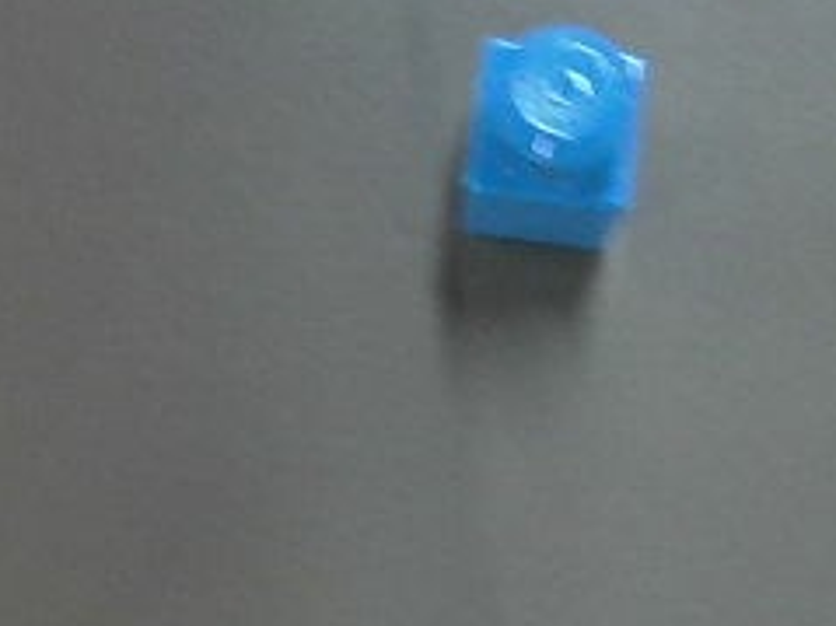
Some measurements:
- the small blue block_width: 32 millimetres
